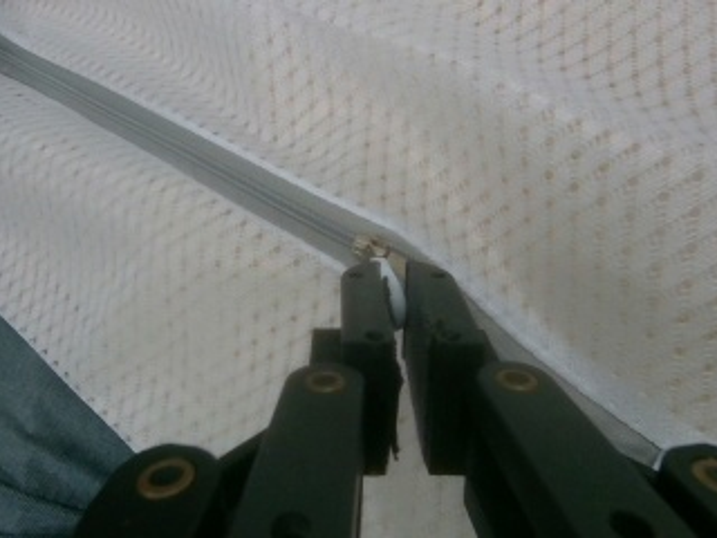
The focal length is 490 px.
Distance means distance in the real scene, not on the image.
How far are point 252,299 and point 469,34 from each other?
0.115m

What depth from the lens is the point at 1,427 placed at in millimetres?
247

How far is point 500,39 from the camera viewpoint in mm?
159

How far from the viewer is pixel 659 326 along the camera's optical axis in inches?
4.51

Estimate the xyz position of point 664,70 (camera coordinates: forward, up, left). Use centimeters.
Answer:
(12.8, 5.2, -8.0)

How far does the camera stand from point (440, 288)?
0.096 m

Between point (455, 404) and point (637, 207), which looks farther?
point (637, 207)

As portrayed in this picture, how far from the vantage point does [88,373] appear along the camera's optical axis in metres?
0.184

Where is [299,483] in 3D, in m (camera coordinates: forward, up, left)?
(0.053, -0.023, 0.006)

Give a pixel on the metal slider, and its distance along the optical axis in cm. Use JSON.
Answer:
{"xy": [368, 243], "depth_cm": 15.5}

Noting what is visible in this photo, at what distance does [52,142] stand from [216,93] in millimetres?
75

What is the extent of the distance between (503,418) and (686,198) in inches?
3.15

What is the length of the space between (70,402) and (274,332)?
0.152m

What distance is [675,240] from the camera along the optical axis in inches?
4.38

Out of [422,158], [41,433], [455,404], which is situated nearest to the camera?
[455,404]

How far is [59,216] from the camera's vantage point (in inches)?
7.72

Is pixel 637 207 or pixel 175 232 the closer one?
pixel 637 207

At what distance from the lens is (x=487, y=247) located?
14.5 centimetres
